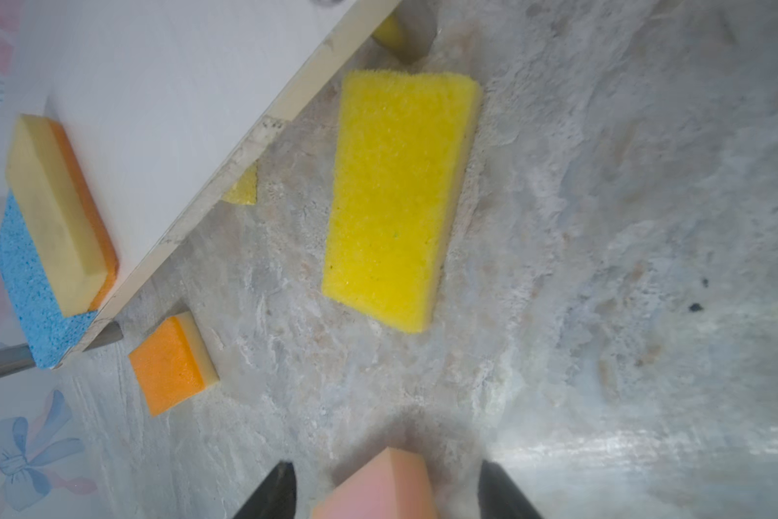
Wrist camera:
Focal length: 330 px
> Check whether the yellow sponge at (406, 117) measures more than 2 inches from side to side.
yes
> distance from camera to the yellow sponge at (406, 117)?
Maybe 6.1 inches.
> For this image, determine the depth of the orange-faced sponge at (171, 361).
12.3 inches, roughly.
